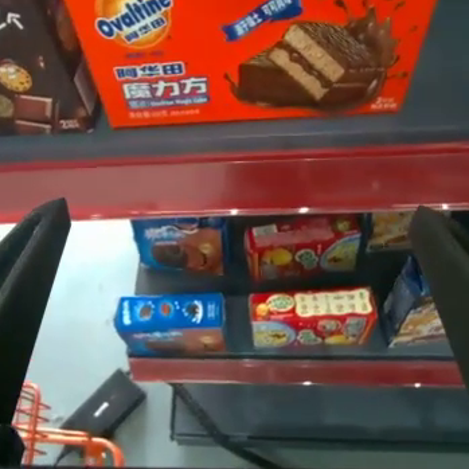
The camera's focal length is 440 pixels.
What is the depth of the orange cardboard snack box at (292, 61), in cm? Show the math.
Real span ~ 17.5 cm
Endpoints: (88, 61), (415, 61)
Apparent span = 415 - 88 = 327 px
Distance = focal length * real span / apparent span = 440 * 17.5 / 327 = 23.5 cm
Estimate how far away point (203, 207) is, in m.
0.28
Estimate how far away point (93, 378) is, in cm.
111.7
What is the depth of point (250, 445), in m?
0.97
